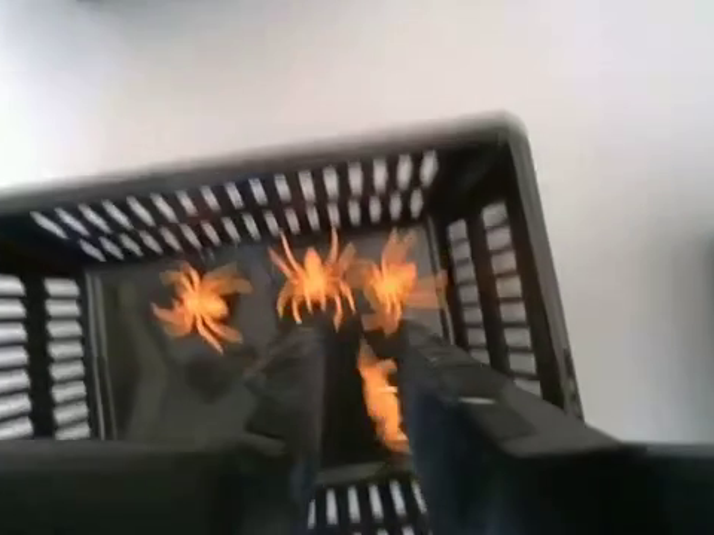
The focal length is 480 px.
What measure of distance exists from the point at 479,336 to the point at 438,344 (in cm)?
6.9

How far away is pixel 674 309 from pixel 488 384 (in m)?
0.133

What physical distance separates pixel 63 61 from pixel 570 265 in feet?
0.678

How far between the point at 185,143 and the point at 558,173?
0.138 meters

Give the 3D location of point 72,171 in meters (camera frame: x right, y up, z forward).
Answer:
(-0.109, 0.037, 0.175)

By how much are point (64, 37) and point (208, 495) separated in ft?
0.692

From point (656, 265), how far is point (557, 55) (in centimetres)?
8.4

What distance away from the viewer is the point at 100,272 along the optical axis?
166 mm

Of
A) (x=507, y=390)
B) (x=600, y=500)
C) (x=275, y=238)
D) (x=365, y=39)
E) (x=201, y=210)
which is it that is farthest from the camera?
(x=365, y=39)

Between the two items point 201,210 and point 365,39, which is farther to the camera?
point 365,39

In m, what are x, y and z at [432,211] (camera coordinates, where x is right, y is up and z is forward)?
(0.024, 0.018, 0.163)

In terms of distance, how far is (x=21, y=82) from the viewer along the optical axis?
0.585 feet

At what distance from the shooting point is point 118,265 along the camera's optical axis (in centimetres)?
16.5

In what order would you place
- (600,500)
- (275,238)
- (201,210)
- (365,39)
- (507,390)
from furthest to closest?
(365,39)
(275,238)
(201,210)
(507,390)
(600,500)

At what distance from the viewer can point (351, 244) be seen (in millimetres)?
169

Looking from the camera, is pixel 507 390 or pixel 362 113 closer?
pixel 507 390

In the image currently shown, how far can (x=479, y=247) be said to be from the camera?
146 mm

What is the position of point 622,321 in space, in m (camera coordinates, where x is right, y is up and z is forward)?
(0.090, -0.019, 0.174)

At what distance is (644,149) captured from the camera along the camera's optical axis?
182mm

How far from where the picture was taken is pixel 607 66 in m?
0.185

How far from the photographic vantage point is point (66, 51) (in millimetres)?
180

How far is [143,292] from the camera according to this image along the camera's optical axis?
166mm
